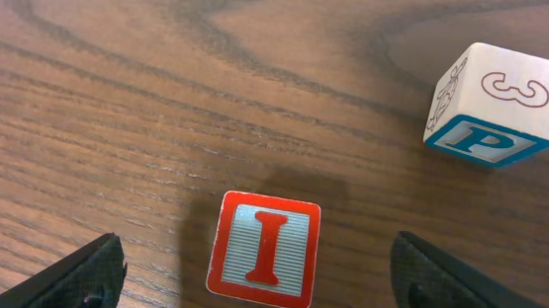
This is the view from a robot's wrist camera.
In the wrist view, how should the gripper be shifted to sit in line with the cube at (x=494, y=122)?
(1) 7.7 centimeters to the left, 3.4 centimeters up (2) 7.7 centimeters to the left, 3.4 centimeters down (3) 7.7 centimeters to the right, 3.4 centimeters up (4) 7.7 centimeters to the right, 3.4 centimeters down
(3)
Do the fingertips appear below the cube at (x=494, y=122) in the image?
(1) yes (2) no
(1)
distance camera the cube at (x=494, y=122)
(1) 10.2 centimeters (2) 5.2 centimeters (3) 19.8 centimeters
(1)
